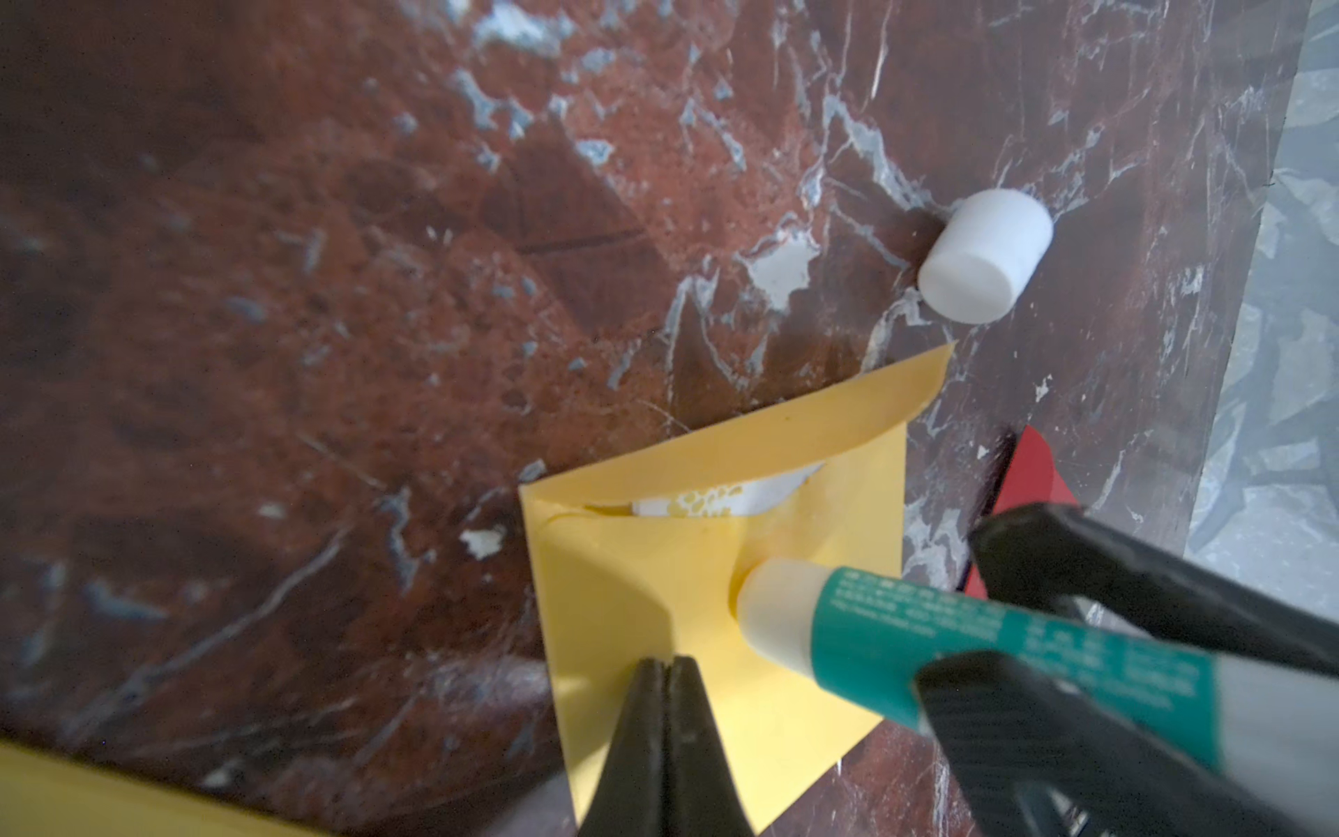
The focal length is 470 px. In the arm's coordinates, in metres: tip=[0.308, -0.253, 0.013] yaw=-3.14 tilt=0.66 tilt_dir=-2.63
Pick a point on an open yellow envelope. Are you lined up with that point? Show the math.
Open yellow envelope: pixel (630, 572)
Spot straight below the gripper: (654, 668)
Error right in the image ≈ -0.007 m
Error up in the image ≈ 0.023 m
Image right, in the arm's axes = (cos(yaw), sin(yaw)) = (cos(-3.14), sin(-3.14)) = (-1.000, -0.002)
Image up, in the arm's axes = (-sin(yaw), cos(yaw)) = (0.002, -1.000)
Move = error right × image right + error up × image up = -0.007 × (-1.000, -0.002) + 0.023 × (0.002, -1.000) = (0.007, -0.023) m
New position = tip + move = (0.308, -0.253) + (0.007, -0.023) = (0.315, -0.276) m
Length of the move = √(0.007² + (-0.023)²) = 0.024 m
Lined up (within 0.02 m)? 0.024 ≥ 0.02, so no
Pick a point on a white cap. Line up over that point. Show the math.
White cap: pixel (985, 257)
Spot straight below the gripper: (654, 668)
Error right in the image ≈ 0.081 m
Error up in the image ≈ 0.082 m
Image right, in the arm's axes = (cos(yaw), sin(yaw)) = (cos(-3.14), sin(-3.14)) = (-1.000, -0.002)
Image up, in the arm's axes = (-sin(yaw), cos(yaw)) = (0.002, -1.000)
Move = error right × image right + error up × image up = 0.081 × (-1.000, -0.002) + 0.082 × (0.002, -1.000) = (-0.081, -0.082) m
New position = tip + move = (0.308, -0.253) + (-0.081, -0.082) = (0.227, -0.335) m
Length of the move = √((-0.081)² + (-0.082)²) = 0.115 m
Lined up before the move (within 0.02 m)? 0.115 ≥ 0.02, so no
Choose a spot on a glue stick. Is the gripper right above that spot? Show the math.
Glue stick: pixel (942, 637)
Spot straight below the gripper: (654, 668)
Error right in the image ≈ 0.028 m
Error up in the image ≈ 0.020 m
Image right, in the arm's axes = (cos(yaw), sin(yaw)) = (cos(-3.14), sin(-3.14)) = (-1.000, -0.002)
Image up, in the arm's axes = (-sin(yaw), cos(yaw)) = (0.002, -1.000)
Move = error right × image right + error up × image up = 0.028 × (-1.000, -0.002) + 0.020 × (0.002, -1.000) = (-0.028, -0.020) m
New position = tip + move = (0.308, -0.253) + (-0.028, -0.020) = (0.280, -0.273) m
Length of the move = √((-0.028)² + (-0.020)²) = 0.034 m
Lined up (within 0.02 m)? 0.034 ≥ 0.02, so no
